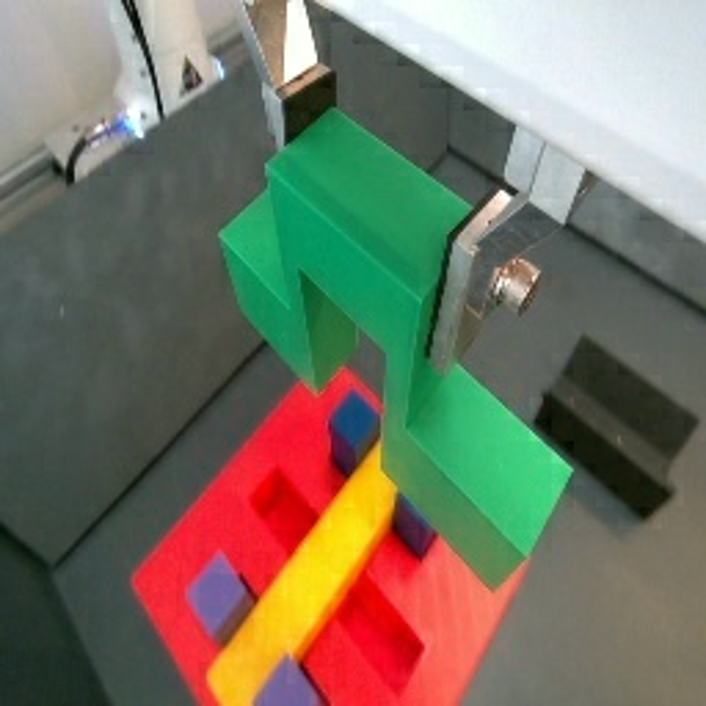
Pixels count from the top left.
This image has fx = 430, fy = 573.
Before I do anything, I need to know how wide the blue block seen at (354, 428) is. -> approximately 3.5 cm
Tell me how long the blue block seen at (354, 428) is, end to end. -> approximately 5.2 cm
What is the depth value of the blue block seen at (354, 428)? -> approximately 33.7 cm
